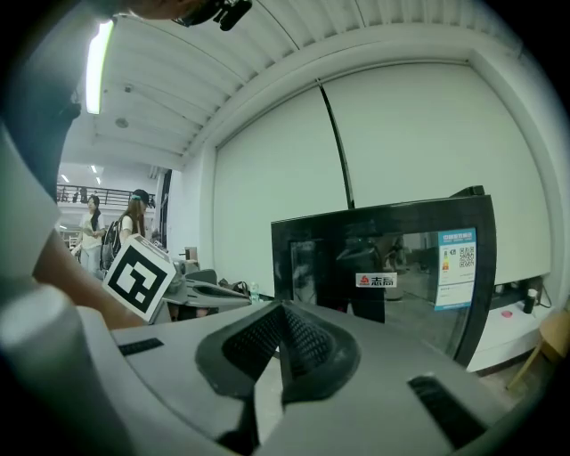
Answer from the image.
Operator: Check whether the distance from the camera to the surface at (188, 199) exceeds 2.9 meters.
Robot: nope
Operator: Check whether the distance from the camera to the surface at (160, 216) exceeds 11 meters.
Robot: nope
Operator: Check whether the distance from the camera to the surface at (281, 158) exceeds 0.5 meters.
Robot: yep
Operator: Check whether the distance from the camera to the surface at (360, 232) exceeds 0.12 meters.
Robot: yep
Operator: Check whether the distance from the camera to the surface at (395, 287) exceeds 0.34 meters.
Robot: nope
